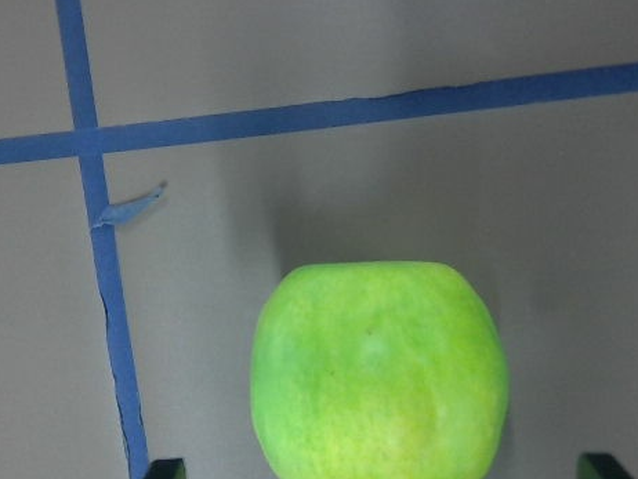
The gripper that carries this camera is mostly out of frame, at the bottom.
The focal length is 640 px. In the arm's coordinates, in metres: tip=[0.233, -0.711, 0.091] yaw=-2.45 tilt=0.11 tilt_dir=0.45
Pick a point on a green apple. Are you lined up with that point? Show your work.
Green apple: at (377, 380)
Going straight down, the gripper lands at: (379, 446)
Offset right in the picture ≈ -0.001 m
Offset up in the picture ≈ 0.018 m
Picture right, in the arm's axes = (cos(yaw), sin(yaw)) = (cos(-2.45), sin(-2.45)) = (-0.770, -0.638)
Picture up, in the arm's axes = (-sin(yaw), cos(yaw)) = (0.638, -0.770)
Move = offset right * picture right + offset up * picture up = -0.001 * (-0.770, -0.638) + 0.018 * (0.638, -0.770) = (0.012, -0.013) m
New position = tip + move = (0.233, -0.711) + (0.012, -0.013) = (0.245, -0.724) m
Distance to move = sqrt(0.012^2 + (-0.013)^2) = 0.018 m
Lined up (within 0.02 m)? 0.018 < 0.02, so yes
